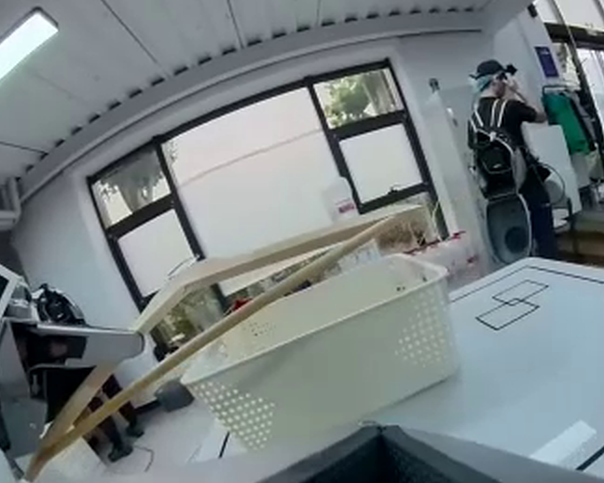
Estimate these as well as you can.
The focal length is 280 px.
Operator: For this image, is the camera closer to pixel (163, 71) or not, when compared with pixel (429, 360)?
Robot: No
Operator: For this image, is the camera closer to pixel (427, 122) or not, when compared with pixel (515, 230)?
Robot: No
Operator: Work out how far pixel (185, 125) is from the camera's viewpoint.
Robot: 3.09m
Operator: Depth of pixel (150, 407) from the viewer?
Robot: 2.88m
